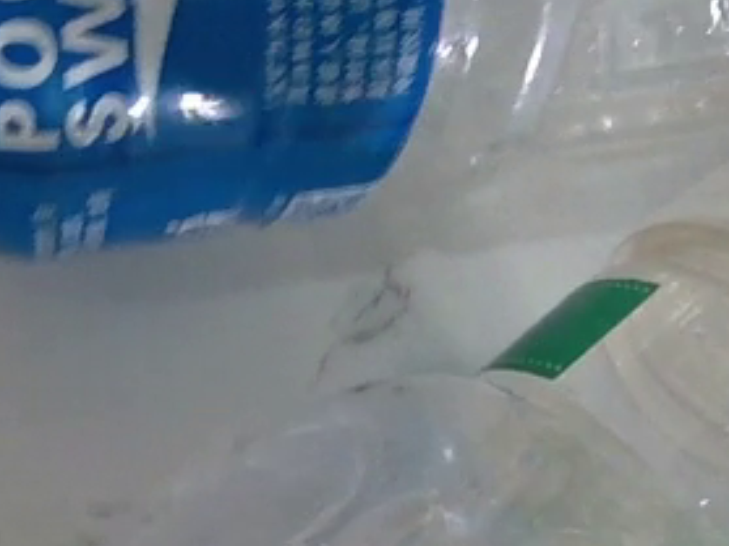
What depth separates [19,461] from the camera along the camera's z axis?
0.129 m

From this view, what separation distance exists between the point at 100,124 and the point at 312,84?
1.9cm

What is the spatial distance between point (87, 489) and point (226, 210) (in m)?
0.055

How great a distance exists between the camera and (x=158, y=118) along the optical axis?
0.087 metres

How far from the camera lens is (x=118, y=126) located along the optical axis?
8.7cm

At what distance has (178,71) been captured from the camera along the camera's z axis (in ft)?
0.284

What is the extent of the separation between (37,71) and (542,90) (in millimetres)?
107

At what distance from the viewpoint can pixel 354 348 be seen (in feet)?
0.497

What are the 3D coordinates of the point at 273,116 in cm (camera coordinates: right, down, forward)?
(-0.8, -1.4, 9.1)

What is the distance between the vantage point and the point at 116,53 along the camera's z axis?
0.085 m

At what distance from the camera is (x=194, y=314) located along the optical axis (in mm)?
144

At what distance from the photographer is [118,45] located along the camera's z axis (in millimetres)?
84

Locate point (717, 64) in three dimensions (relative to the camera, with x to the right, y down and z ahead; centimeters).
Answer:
(5.8, -3.4, 18.9)

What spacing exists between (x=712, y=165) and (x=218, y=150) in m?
0.116

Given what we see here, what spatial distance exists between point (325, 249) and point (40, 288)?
42mm

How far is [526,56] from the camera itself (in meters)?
0.175

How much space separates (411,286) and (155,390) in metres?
0.042

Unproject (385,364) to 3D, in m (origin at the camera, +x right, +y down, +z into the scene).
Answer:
(0.003, 0.014, 0.153)
